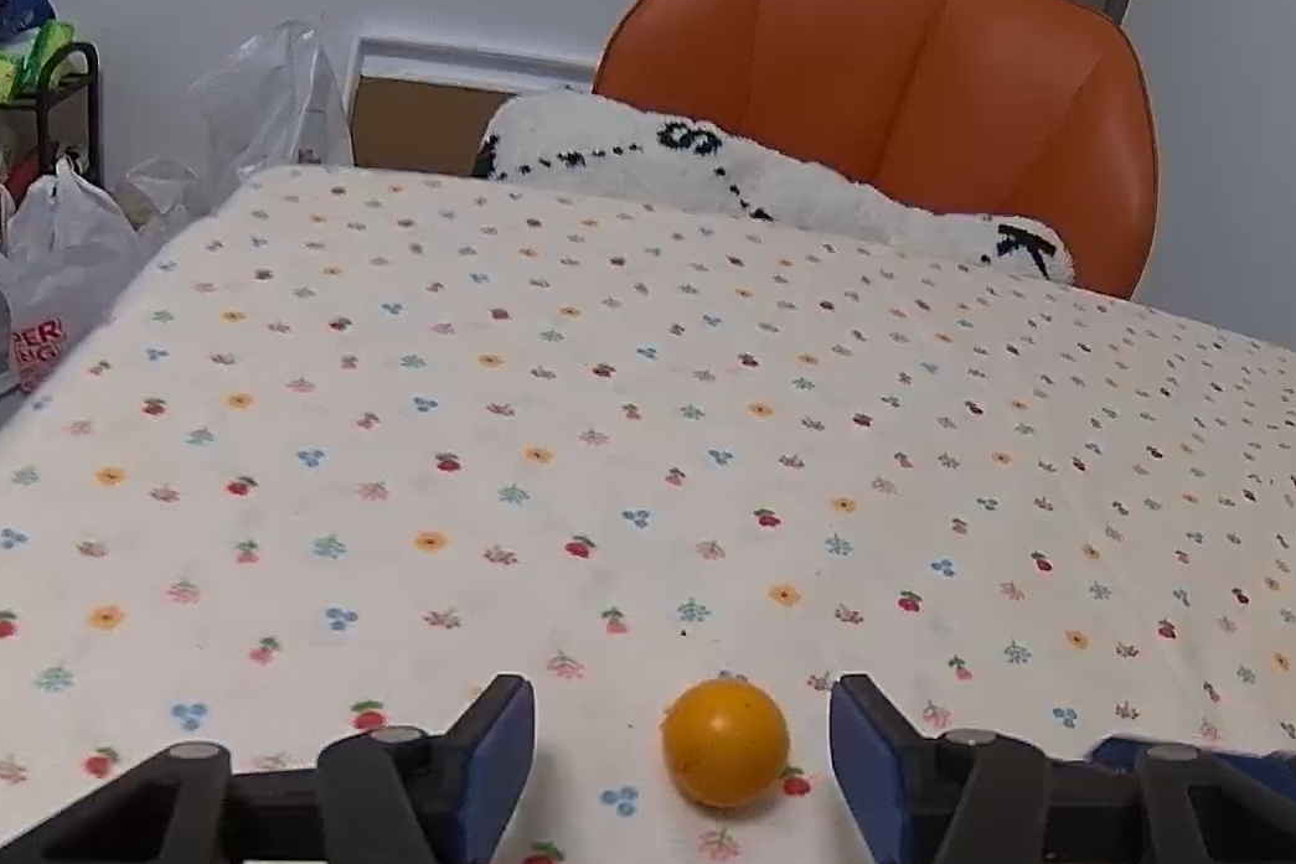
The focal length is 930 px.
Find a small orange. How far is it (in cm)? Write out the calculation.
Pixel: (727, 743)
Edges: (660, 745), (790, 745)
Span in pixels = 790 − 660 = 130 px
Physical span ≈ 2.5 cm
Depth = focal length × physical span / span in pixels = 930 × 2.5 / 130 = 17.9 cm
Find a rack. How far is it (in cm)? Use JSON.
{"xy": [45, 101], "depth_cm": 115.9}
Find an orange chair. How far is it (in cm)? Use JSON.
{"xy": [894, 81], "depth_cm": 74.4}
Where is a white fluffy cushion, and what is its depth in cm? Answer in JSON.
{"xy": [760, 167], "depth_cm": 68.7}
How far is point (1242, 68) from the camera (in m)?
1.21
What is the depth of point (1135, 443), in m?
0.35
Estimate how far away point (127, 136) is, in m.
1.43
